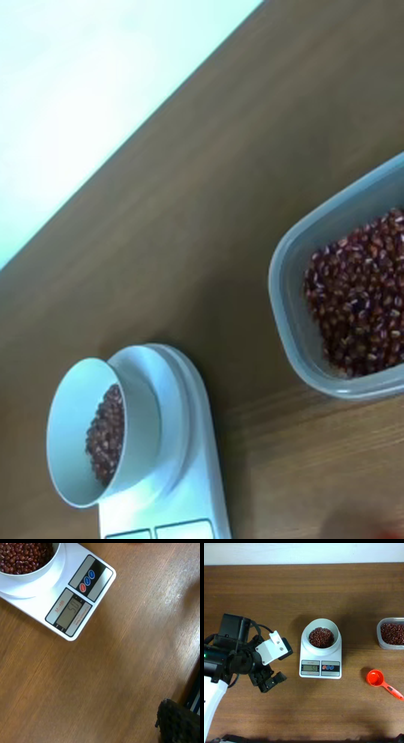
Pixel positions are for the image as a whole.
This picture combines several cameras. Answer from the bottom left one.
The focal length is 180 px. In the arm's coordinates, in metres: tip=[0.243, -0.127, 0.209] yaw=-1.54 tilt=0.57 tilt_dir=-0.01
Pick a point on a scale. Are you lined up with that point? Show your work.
Scale: pixel (79, 604)
Spot straight below the gripper: (72, 677)
Offset right in the image ≈ 0.011 m
Offset up in the image ≈ 0.125 m
Image right, in the arm's axes = (cos(yaw), sin(yaw)) = (cos(-1.54), sin(-1.54)) = (0.031, -1.000)
Image up, in the arm's axes = (-sin(yaw), cos(yaw)) = (1.000, 0.031)
Move = offset right * image right + offset up * image up = 0.011 * (0.031, -1.000) + 0.125 * (1.000, 0.031) = (0.125, -0.007) m
Target = tip + move = (0.243, -0.127) + (0.125, -0.007) = (0.368, -0.134) m
Length of the move = sqrt(0.125^2 + (-0.007)^2) = 0.125 m
Lined up (within 0.02 m)? 0.125 >= 0.02, so no
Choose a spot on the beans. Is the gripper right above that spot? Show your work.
Beans: pixel (24, 554)
Spot straight below the gripper: (72, 677)
Offset right in the image ≈ -0.076 m
Offset up in the image ≈ 0.187 m
Image right, in the arm's axes = (cos(yaw), sin(yaw)) = (cos(-1.54), sin(-1.54)) = (0.031, -1.000)
Image up, in the arm's axes = (-sin(yaw), cos(yaw)) = (1.000, 0.031)
Move = offset right * image right + offset up * image up = -0.076 * (0.031, -1.000) + 0.187 * (1.000, 0.031) = (0.185, 0.082) m
Target = tip + move = (0.243, -0.127) + (0.185, 0.082) = (0.428, -0.045) m
Length of the move = sqrt(0.185^2 + 0.082^2) = 0.202 m
Lined up (within 0.02 m)? 0.202 >= 0.02, so no
